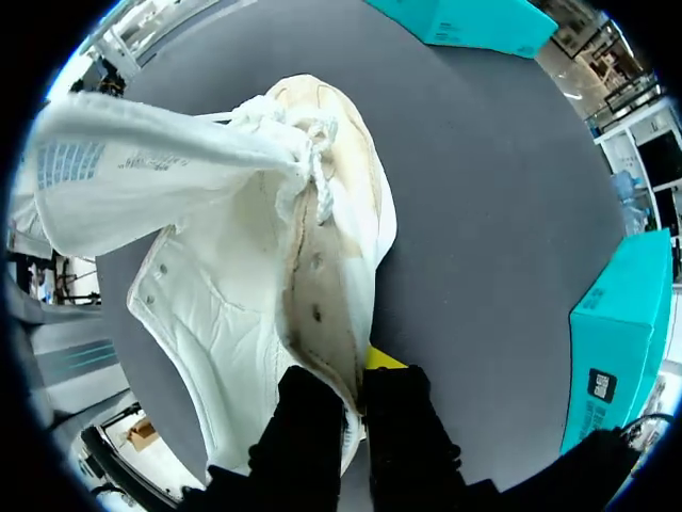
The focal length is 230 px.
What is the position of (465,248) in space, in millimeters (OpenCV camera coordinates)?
(101, -14, 189)

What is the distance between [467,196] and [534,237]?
97 millimetres

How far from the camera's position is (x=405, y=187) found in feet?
0.627

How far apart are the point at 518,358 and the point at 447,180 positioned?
20.8cm

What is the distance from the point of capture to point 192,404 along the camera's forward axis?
0.182 m

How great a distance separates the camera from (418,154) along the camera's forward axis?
192mm

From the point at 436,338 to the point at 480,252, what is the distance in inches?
3.57

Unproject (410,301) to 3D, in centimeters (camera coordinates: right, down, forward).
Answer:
(4.7, 3.3, 18.8)

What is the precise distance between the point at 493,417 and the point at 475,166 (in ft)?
0.942

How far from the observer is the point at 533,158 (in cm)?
19.3

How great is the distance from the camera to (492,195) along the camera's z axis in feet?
0.627

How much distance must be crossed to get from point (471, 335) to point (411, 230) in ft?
0.378

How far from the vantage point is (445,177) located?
192 mm

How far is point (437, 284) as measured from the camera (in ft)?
0.617

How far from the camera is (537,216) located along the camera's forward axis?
0.624 ft

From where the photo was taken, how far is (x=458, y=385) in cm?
18.4

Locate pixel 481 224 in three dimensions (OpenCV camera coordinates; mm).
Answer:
(121, -37, 190)

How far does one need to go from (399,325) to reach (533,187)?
0.736 feet
